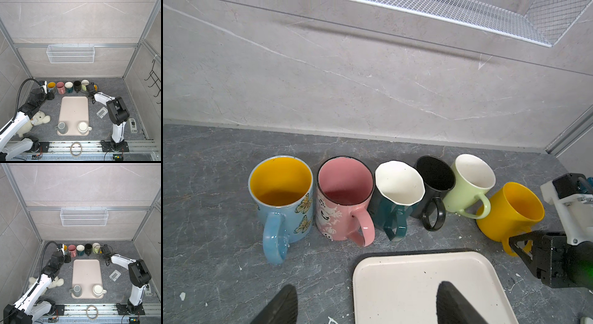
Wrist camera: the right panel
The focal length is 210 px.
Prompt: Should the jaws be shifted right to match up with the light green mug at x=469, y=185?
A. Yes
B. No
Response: A

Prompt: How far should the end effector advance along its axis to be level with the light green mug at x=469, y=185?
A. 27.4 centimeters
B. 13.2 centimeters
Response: A

